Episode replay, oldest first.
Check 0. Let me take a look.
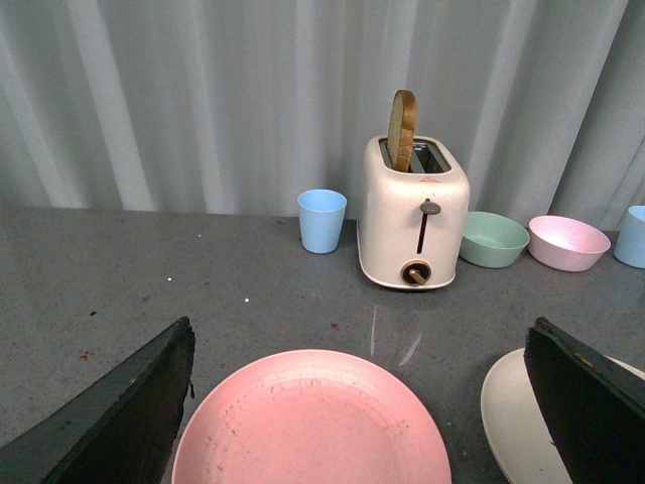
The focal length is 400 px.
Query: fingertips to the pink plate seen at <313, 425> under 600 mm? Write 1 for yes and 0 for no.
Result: 1
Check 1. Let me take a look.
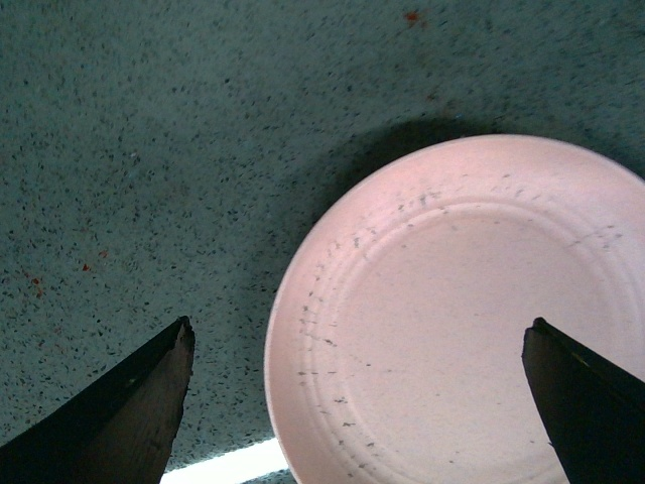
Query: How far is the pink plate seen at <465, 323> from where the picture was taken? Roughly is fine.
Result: Approx. 218 mm
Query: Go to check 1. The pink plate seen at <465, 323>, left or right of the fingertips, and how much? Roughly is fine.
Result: Right by 69 mm
